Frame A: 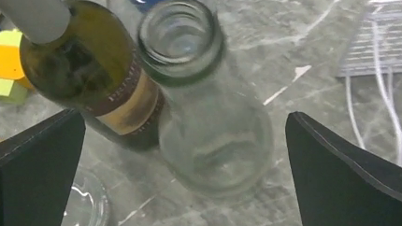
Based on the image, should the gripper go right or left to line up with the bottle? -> Left
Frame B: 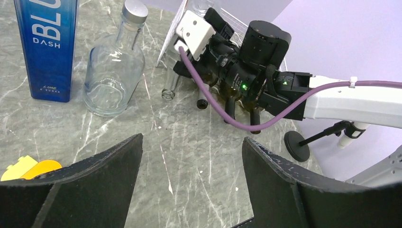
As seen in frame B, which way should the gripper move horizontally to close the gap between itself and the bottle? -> Left
